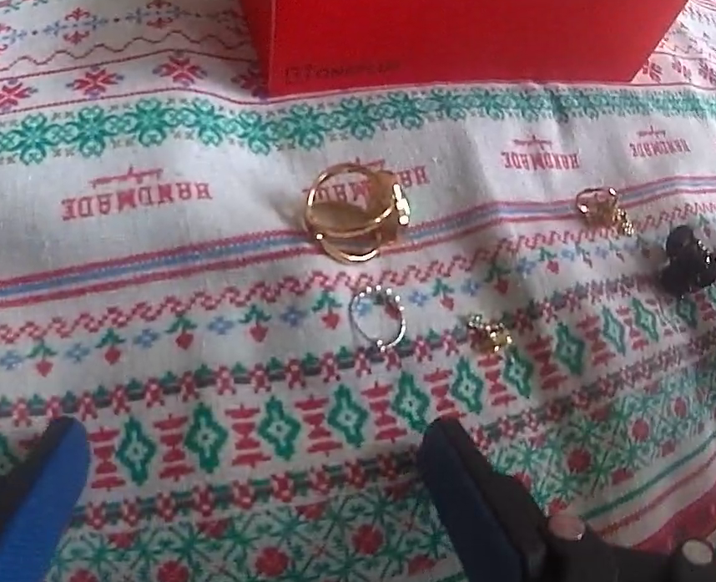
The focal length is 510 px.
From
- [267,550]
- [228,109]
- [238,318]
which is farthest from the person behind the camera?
[228,109]

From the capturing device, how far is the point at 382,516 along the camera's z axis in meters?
0.110

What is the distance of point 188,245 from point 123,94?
5.4 centimetres

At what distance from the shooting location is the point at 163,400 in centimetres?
11.3

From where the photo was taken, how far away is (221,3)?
167 millimetres

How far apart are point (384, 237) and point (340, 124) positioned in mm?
40

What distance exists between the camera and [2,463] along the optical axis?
0.313ft

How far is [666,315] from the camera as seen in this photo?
16.0cm

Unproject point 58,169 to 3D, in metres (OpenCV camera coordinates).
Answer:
(-0.079, -0.033, 0.118)

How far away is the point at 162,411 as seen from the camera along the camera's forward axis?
11.2cm

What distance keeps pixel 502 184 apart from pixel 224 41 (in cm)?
10.5

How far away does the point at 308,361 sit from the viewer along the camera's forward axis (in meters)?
0.125

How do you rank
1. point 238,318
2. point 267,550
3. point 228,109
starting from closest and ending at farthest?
point 267,550 → point 238,318 → point 228,109

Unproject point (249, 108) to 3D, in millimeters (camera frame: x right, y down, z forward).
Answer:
(-32, -58, 152)

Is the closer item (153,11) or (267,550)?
(267,550)

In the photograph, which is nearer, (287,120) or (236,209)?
(236,209)

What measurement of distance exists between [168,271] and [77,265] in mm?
24

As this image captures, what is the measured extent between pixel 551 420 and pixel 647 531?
0.047 metres

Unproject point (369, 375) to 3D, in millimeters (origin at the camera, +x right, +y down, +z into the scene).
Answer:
(3, 21, 128)

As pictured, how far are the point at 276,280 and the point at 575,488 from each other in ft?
0.326

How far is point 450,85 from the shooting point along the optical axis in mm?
173

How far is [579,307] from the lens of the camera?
14.7 cm

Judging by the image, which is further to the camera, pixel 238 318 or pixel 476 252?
pixel 476 252
